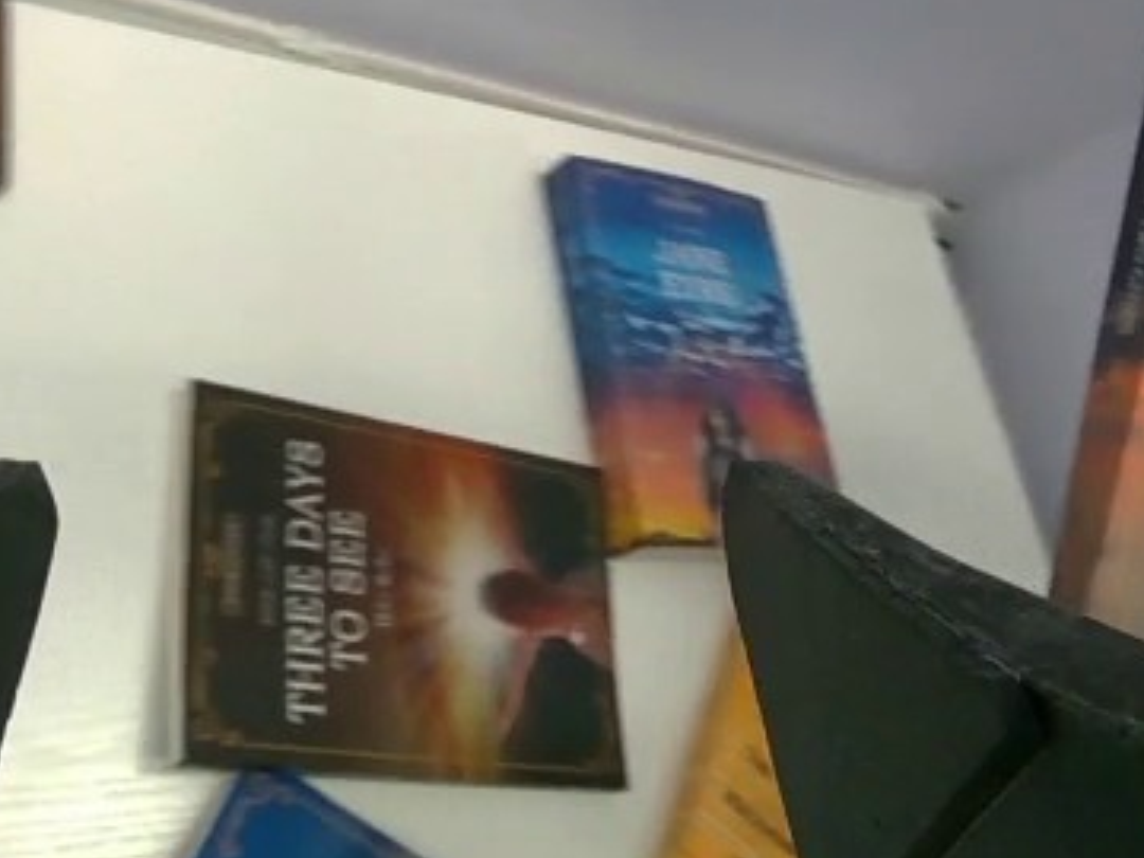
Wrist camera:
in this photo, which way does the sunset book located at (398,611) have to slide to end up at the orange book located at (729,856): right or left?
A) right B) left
A
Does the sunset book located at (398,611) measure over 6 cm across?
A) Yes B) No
A
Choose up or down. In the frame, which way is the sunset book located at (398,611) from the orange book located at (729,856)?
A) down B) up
B
